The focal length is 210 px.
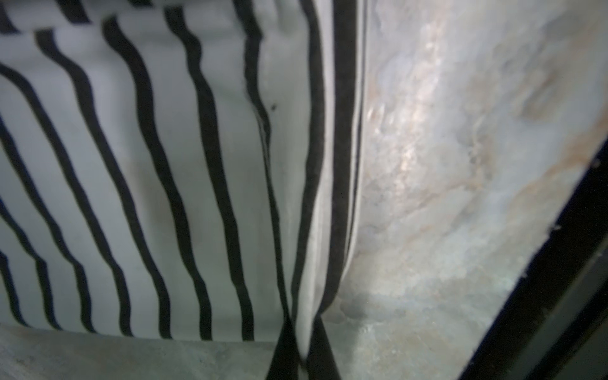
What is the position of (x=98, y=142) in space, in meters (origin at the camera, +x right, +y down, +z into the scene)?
(-0.066, -0.016, 0.070)

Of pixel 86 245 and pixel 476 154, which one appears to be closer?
pixel 476 154

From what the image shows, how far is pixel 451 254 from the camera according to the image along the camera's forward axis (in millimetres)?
77

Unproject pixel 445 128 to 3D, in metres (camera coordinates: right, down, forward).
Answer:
(0.042, -0.018, 0.061)

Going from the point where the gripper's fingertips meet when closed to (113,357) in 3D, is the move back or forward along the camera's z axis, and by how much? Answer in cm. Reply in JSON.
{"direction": "forward", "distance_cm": 3.9}

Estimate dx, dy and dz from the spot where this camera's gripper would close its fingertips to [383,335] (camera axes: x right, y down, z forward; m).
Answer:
(0.039, 0.009, 0.003)

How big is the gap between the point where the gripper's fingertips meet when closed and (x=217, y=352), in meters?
0.059

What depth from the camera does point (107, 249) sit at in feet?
0.292

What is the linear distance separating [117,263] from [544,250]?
163mm

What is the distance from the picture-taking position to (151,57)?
0.195ft

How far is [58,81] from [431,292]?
0.143m

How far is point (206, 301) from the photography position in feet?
0.308

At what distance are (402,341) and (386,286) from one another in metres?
0.033

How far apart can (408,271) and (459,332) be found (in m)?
0.040

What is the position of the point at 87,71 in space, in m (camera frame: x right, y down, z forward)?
(-0.062, -0.033, 0.062)

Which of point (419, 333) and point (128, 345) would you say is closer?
point (419, 333)

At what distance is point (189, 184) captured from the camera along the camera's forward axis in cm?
7.3

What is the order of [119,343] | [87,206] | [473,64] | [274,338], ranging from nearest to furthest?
[473,64] → [87,206] → [274,338] → [119,343]

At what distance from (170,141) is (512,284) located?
0.130 meters

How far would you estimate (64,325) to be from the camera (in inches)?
4.53

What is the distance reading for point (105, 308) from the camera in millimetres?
106

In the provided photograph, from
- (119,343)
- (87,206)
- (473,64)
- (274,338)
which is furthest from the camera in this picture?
(119,343)

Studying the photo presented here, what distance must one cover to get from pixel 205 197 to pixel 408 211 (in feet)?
0.230

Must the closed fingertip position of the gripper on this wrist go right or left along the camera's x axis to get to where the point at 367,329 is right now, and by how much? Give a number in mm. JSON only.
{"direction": "right", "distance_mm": 31}

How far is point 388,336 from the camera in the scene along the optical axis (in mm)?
97

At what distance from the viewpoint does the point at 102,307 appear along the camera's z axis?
0.346ft
